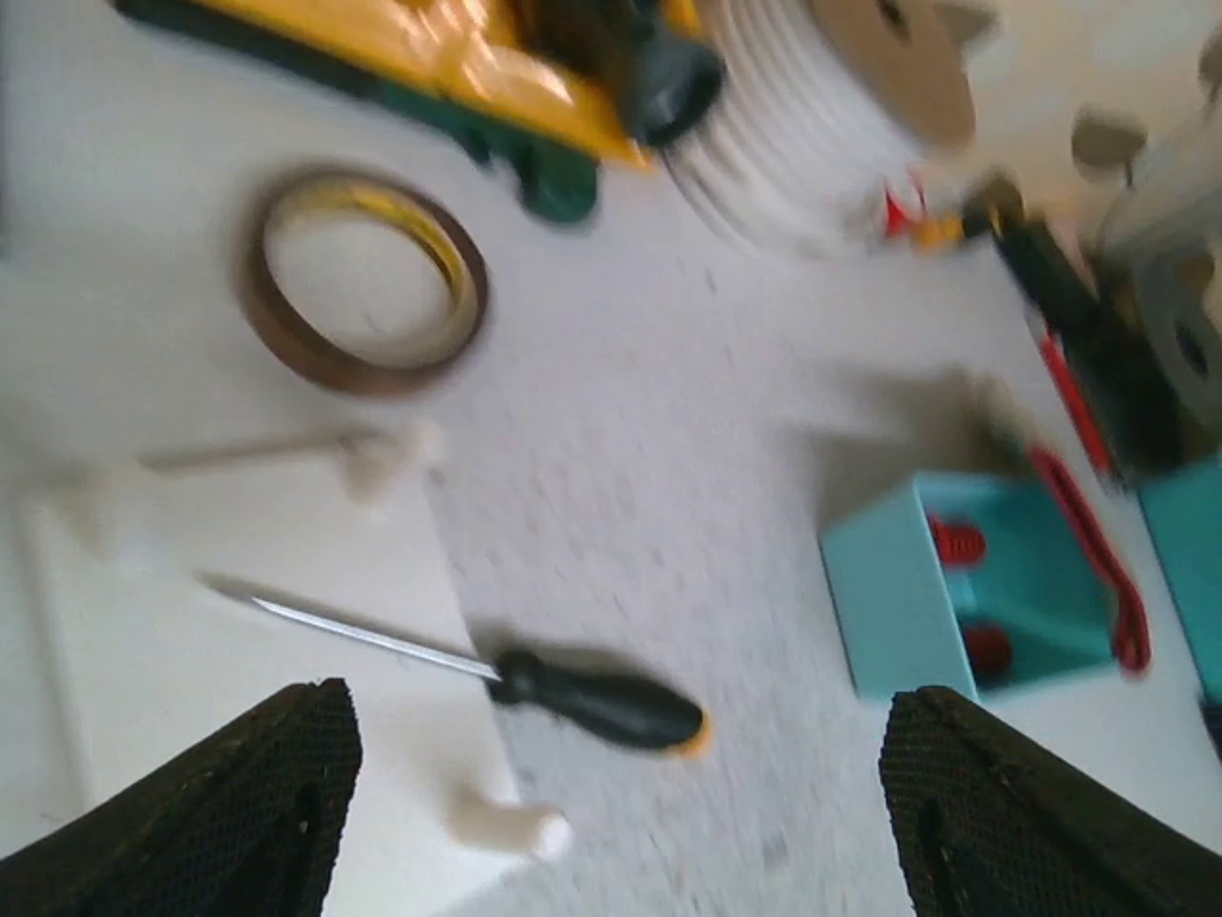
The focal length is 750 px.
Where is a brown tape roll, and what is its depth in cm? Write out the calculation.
Pixel: (325, 191)
Edges: (248, 259), (485, 311)
Apparent size = √((485 − 248)² + (311 − 259)²) = 243 px
True size ≈ 9.2 cm
Distance = focal length × true size ÷ apparent size = 750 × 9.2 ÷ 243 = 28.4 cm
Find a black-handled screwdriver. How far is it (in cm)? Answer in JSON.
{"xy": [631, 711], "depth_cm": 28.5}
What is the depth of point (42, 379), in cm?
23.9
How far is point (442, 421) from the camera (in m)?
0.313
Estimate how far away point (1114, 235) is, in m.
0.839
